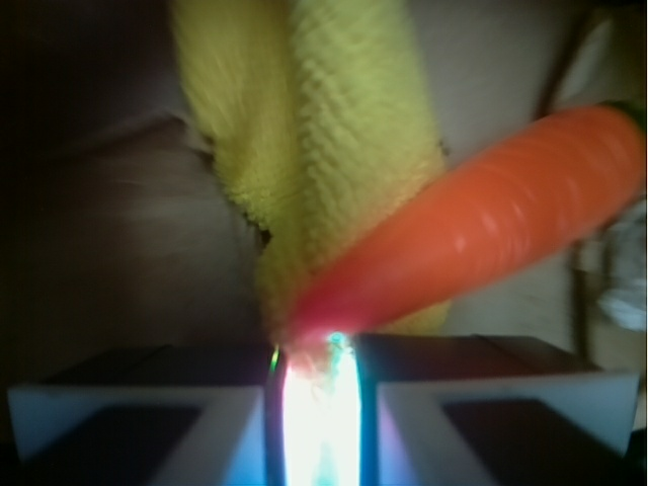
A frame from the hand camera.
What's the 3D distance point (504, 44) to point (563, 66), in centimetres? I get 2.0 centimetres.
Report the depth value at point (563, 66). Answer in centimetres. 8.9 centimetres, roughly.
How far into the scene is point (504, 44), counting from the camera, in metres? About 0.087 metres.
